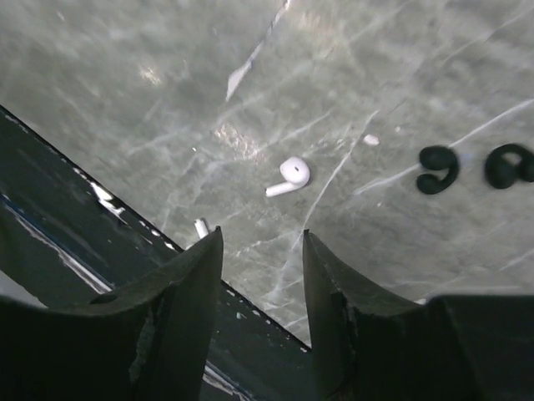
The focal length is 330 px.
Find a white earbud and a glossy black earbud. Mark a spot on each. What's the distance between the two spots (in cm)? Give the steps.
White earbud: at (294, 169), depth ~ 18.9 cm
Glossy black earbud: at (436, 158), depth ~ 17.4 cm
Gap in the image plane ~ 7.5 cm
Depth gap = 18.9 - 17.4 = 1.5 cm
Total distance = sqrt(gap in the image plane**2 + depth gap**2) = sqrt(7.5**2 + 1.5**2) = 7.6 cm
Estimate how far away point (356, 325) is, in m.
0.06
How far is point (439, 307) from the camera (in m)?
0.04
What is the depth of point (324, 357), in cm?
9.8
